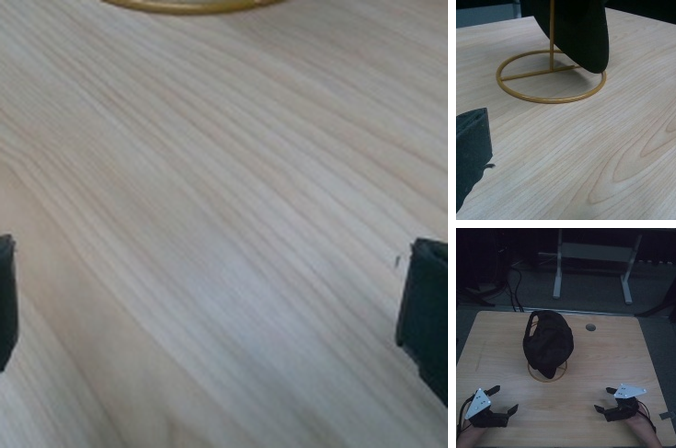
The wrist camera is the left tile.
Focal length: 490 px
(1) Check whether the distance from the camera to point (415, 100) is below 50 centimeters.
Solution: Yes.
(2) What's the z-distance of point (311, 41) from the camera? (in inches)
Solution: I'd say 8.9 inches.
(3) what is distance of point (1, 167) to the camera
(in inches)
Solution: It's about 6.6 inches away.
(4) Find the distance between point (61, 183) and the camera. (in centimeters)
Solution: Looks like 16.5 centimeters.
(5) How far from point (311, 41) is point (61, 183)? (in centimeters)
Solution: I'd say 13.0 centimeters.
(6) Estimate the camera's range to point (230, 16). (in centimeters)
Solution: Roughly 23.5 centimeters.
